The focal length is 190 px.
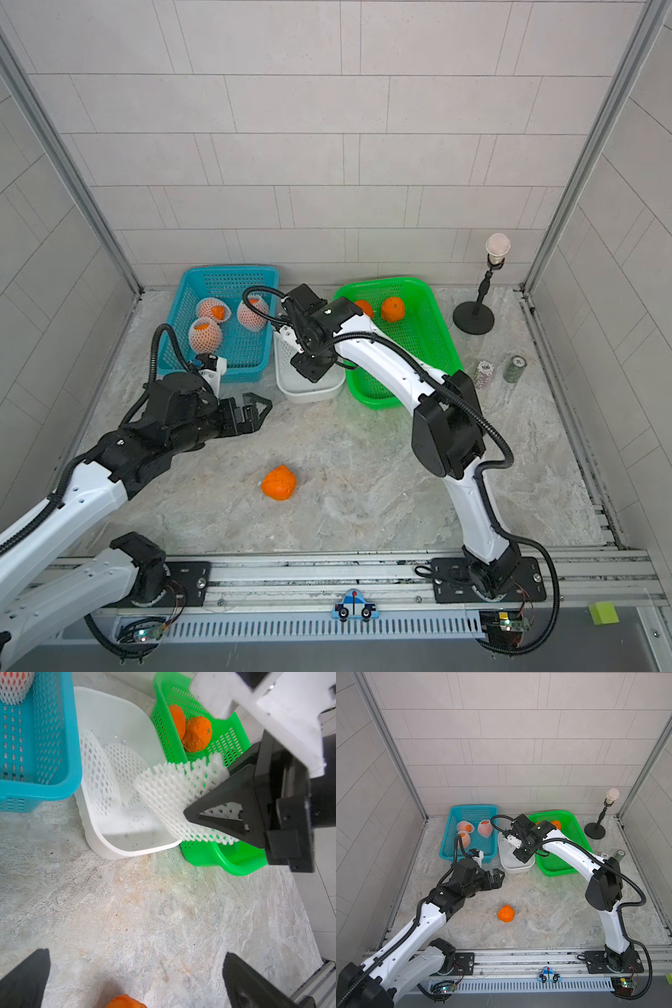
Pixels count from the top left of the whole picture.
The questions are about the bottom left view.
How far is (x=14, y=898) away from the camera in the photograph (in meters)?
0.184

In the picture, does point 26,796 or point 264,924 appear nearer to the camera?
point 26,796

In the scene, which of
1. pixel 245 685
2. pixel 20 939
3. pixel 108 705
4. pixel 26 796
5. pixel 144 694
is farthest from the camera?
pixel 144 694

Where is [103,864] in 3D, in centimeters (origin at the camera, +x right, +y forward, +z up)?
(-9.7, 26.6, -3.5)

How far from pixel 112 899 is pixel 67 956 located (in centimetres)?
8.5

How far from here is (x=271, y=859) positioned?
174mm

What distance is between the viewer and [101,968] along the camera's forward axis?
8.75 inches

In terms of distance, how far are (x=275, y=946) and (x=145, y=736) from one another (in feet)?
1.717

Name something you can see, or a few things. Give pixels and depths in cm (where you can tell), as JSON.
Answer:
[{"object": "green basket", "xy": [221, 860], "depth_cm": 28.9}, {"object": "flattened foam net", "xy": [174, 788]}]

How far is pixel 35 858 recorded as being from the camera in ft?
0.688

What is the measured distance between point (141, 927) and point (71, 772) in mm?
218

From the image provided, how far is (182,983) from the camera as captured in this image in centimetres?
29.1

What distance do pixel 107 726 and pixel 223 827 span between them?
0.926 ft

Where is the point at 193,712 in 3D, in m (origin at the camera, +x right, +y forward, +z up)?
(0.055, 0.463, 0.276)

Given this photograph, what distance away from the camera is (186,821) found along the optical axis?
0.694 ft

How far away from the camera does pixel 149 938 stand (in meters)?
0.277

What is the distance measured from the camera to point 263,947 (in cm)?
44.8

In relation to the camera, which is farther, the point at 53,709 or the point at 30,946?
the point at 53,709
